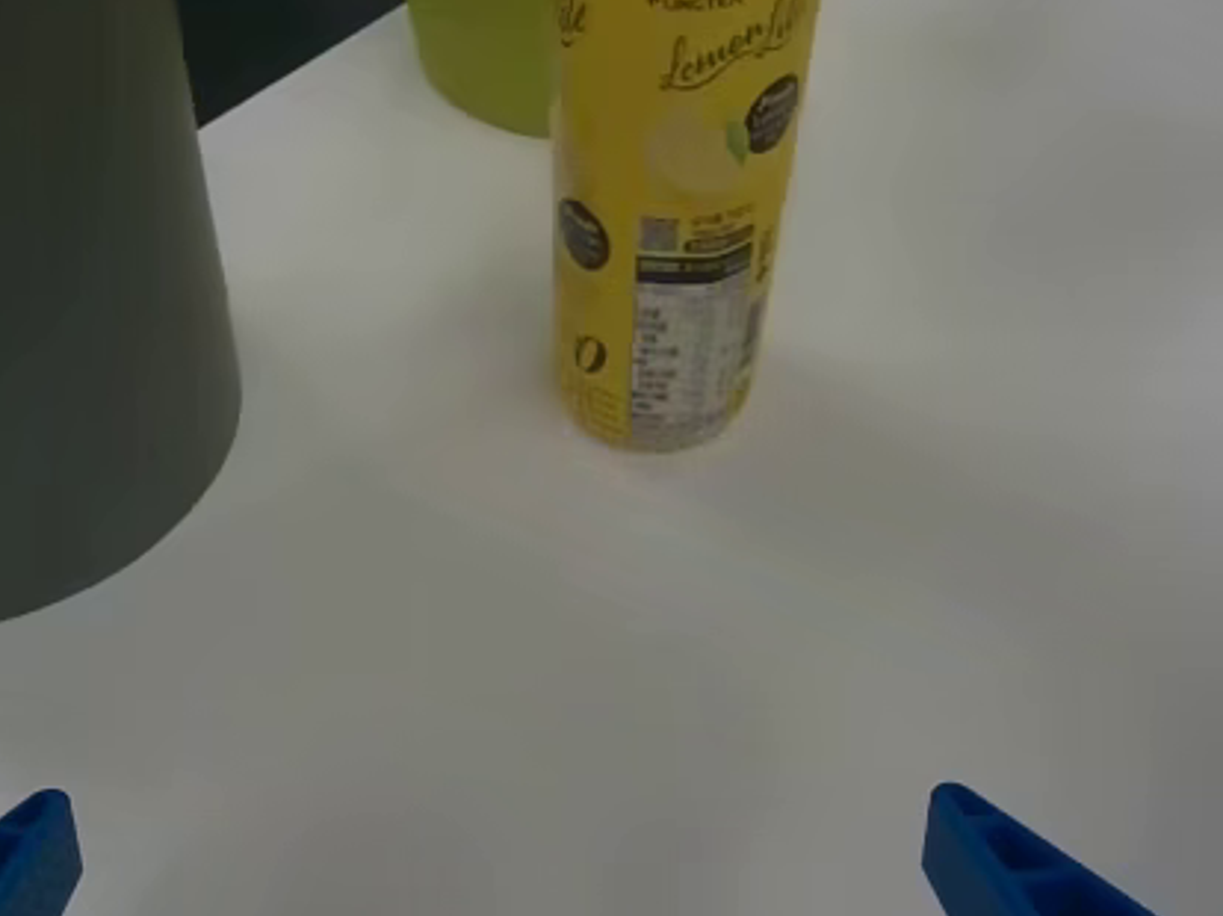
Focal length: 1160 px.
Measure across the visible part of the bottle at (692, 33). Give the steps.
Actual span ≈ 5.8 cm
Edge pixels: (557, 18), (809, 46)
Span in pixels = √((809 - 557)² + (46 - 18)²) = 254 px
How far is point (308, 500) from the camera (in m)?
0.352
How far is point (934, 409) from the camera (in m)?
0.366
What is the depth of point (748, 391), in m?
0.373
